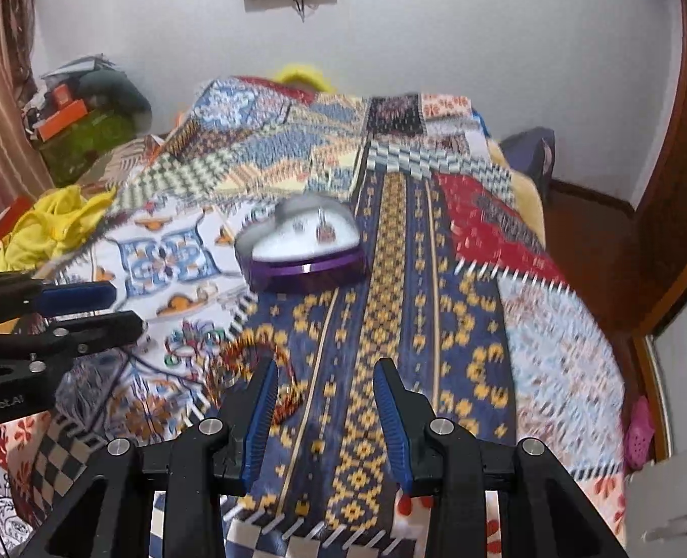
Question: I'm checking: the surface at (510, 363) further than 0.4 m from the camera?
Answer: Nope.

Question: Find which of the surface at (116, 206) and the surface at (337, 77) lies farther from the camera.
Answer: surface at (337, 77)

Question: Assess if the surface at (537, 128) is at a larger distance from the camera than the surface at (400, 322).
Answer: Yep.

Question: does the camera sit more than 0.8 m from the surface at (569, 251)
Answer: Yep.

